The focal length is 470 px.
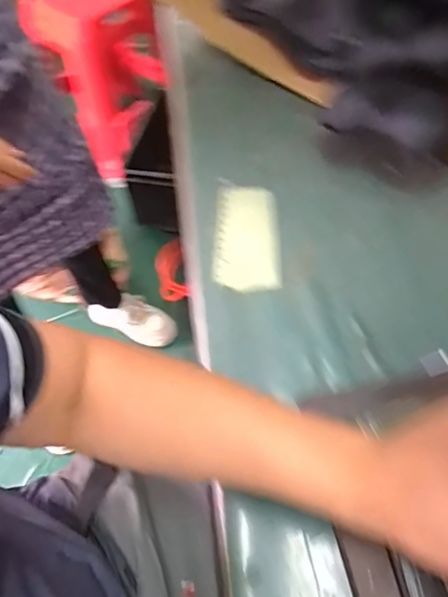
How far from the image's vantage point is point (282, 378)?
445 mm

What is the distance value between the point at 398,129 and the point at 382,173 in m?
0.052

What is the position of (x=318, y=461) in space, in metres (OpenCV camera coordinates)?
(0.060, 0.103, 0.300)

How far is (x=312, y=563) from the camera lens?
352 millimetres

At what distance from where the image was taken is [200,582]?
1.466 ft

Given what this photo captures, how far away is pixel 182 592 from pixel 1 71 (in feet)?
1.983

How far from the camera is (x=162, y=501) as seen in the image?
47.1cm

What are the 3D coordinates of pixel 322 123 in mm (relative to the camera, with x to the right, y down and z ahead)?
(120, -213, 576)

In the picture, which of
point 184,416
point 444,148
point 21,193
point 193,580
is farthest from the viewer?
point 21,193

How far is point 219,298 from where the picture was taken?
0.493 m

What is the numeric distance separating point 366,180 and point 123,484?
0.433 metres

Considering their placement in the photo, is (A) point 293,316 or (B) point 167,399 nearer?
(B) point 167,399

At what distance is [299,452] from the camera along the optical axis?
0.303 m

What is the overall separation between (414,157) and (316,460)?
15.80 inches

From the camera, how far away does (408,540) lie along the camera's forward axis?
276 mm

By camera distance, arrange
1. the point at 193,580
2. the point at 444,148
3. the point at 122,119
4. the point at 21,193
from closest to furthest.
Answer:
the point at 193,580 < the point at 444,148 < the point at 21,193 < the point at 122,119

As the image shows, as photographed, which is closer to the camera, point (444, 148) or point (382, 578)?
point (382, 578)

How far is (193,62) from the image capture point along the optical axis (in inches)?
28.09

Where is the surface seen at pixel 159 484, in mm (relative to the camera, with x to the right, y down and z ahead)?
(-65, 188, 476)

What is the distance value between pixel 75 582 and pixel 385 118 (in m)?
0.558

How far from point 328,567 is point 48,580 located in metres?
0.205

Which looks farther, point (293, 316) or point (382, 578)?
point (293, 316)

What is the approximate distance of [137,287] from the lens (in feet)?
4.434
